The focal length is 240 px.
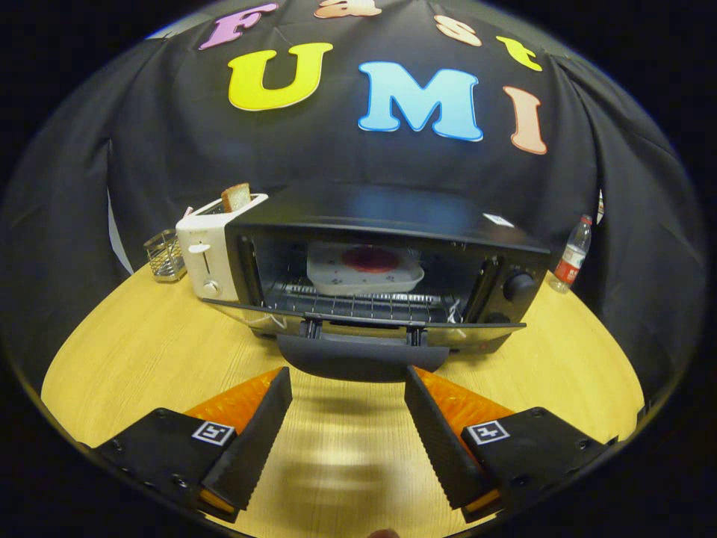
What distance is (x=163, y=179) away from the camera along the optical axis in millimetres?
595

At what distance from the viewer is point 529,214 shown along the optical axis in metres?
0.68

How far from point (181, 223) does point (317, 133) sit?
47.7cm

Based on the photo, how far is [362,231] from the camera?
206mm

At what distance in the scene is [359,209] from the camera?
0.856 feet

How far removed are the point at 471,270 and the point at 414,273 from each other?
0.261 feet

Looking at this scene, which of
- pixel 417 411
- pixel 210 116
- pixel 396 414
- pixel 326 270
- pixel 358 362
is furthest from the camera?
pixel 210 116

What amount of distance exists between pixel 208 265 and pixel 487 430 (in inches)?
15.55

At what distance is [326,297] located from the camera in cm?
29.9

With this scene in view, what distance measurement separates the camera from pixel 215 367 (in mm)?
237

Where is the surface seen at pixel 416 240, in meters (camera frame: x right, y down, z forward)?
(0.049, -0.028, 0.203)

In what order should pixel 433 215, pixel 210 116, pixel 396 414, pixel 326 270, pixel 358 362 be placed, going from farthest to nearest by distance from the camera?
pixel 210 116 > pixel 326 270 > pixel 433 215 > pixel 396 414 > pixel 358 362

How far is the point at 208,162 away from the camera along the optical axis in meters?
0.60

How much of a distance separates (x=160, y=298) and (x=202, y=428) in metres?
0.42

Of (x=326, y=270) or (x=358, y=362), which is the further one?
(x=326, y=270)

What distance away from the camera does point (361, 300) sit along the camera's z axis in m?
0.30

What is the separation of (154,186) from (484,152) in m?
1.10

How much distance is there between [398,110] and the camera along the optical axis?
1.792 feet

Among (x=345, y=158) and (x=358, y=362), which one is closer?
(x=358, y=362)

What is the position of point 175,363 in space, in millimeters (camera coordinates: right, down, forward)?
(-236, 137, 228)

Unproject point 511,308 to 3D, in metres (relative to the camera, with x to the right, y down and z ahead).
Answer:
(0.171, 0.048, 0.232)

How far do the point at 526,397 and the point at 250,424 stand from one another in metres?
0.30

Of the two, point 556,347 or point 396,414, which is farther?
point 556,347
